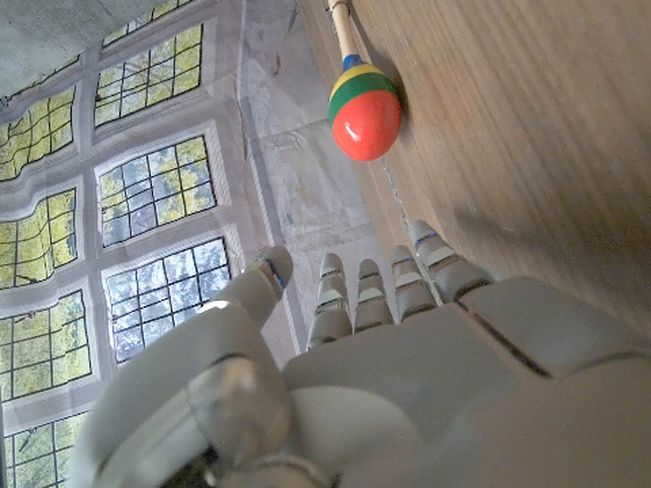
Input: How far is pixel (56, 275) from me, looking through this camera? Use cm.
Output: 67.9cm.
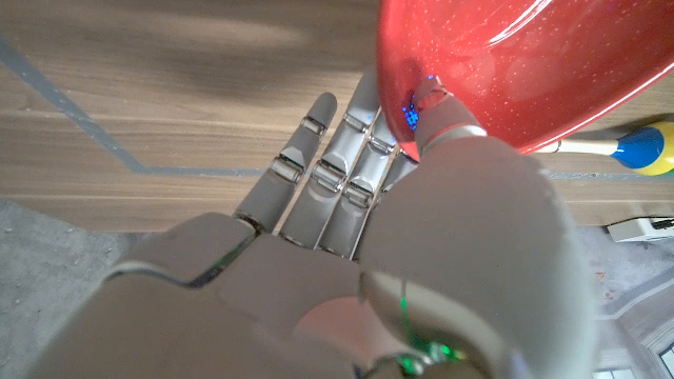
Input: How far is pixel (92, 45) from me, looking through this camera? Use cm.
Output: 16.0cm.
